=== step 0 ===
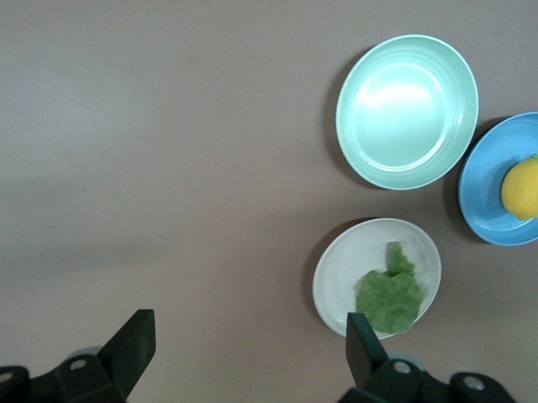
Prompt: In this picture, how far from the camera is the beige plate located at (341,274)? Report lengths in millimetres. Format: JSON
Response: {"estimate_mm": 495}

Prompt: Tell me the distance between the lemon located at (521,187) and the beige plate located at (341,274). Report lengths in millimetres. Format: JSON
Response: {"estimate_mm": 276}

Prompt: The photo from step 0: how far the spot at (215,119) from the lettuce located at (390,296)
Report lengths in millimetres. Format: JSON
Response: {"estimate_mm": 367}

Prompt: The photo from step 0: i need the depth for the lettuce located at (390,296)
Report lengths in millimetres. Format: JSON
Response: {"estimate_mm": 500}

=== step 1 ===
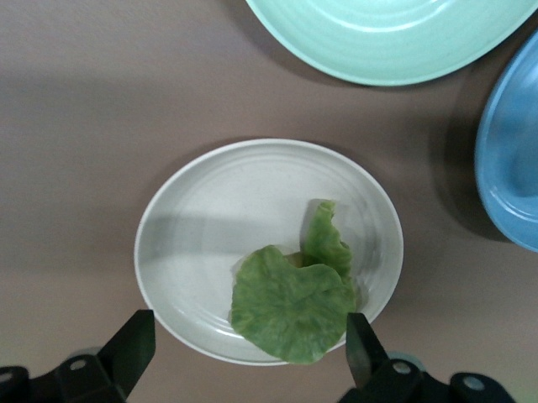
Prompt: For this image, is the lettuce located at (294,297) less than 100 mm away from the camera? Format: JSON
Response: {"estimate": false}

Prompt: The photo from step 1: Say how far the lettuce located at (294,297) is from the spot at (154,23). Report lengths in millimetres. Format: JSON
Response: {"estimate_mm": 216}

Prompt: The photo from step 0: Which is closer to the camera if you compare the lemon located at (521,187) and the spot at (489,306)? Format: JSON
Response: {"estimate": "lemon located at (521,187)"}

